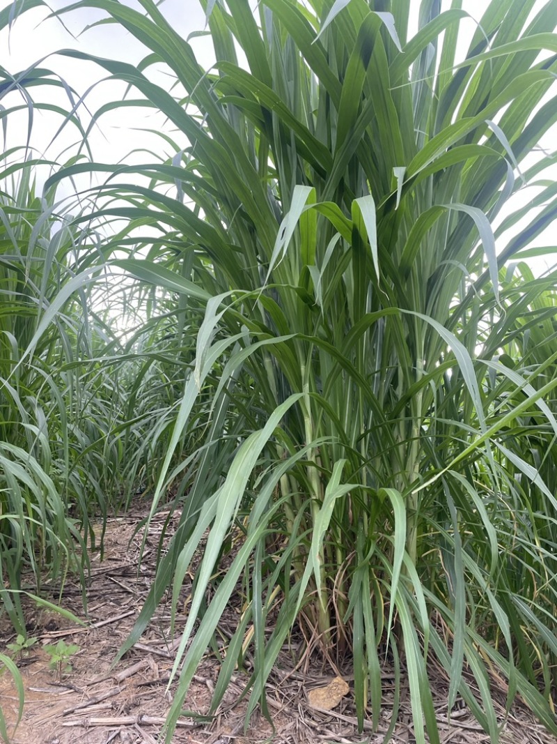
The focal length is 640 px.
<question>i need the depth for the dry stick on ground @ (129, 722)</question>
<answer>1.51 metres</answer>
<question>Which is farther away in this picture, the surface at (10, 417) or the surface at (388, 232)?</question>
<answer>The surface at (10, 417)</answer>
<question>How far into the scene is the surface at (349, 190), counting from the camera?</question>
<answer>1.59 metres</answer>
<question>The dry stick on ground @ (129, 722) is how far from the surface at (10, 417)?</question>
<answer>0.99 metres</answer>
